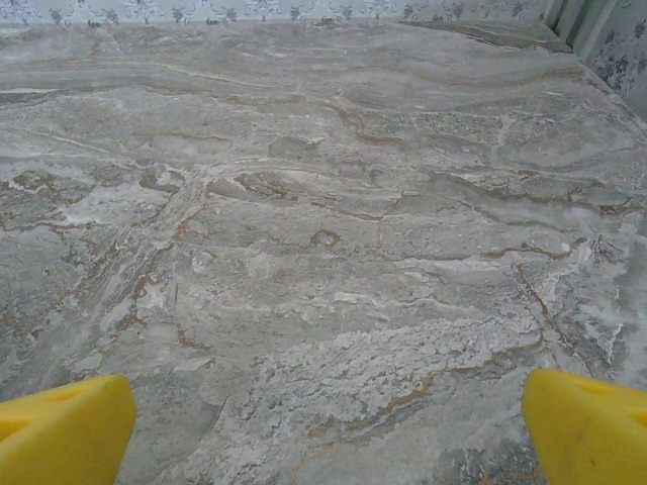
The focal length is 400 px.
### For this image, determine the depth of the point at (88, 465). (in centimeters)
7.8 centimeters.

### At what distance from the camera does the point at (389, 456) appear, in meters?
0.141 meters.

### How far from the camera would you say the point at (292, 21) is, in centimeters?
37.7 centimeters.

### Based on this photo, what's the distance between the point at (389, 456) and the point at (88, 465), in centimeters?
10.0 centimeters.

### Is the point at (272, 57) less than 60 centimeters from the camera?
Yes.

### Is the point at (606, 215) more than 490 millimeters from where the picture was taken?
No.

